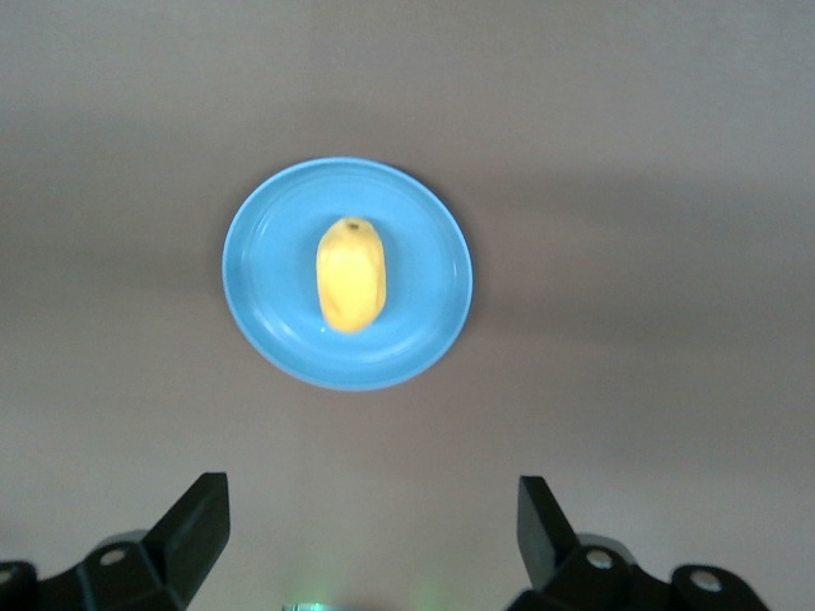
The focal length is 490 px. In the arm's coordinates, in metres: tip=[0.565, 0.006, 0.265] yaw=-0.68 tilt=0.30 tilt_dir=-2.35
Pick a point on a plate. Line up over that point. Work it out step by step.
Plate: at (278, 228)
Where the gripper would land: (402, 252)
Error right in the picture ≈ -0.099 m
Error up in the picture ≈ 0.020 m
Picture right, in the arm's axes = (cos(yaw), sin(yaw)) = (cos(-0.68), sin(-0.68)) = (0.778, -0.629)
Picture up, in the arm's axes = (-sin(yaw), cos(yaw)) = (0.629, 0.778)
Move = error right × picture right + error up × picture up = -0.099 × (0.778, -0.629) + 0.020 × (0.629, 0.778) = (-0.064, 0.078) m
Goal = tip + move = (0.565, 0.006) + (-0.064, 0.078) = (0.501, 0.084) m
Distance to move = √((-0.064)² + 0.078²) = 0.101 m
Lined up before the move (within 0.02 m)? 0.101 ≥ 0.02, so no
